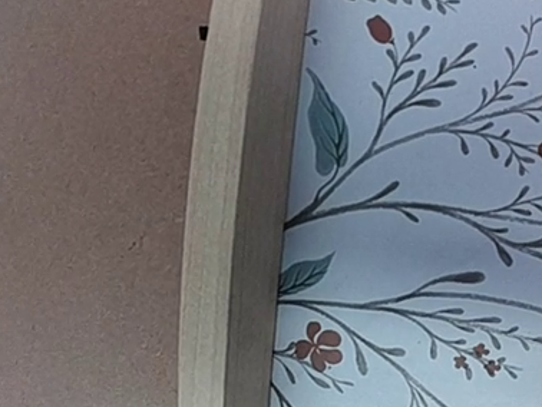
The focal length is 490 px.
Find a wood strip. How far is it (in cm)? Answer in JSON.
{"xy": [253, 55], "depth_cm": 12.7}
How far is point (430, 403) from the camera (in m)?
0.129
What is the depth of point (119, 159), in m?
0.169
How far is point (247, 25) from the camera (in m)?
0.128
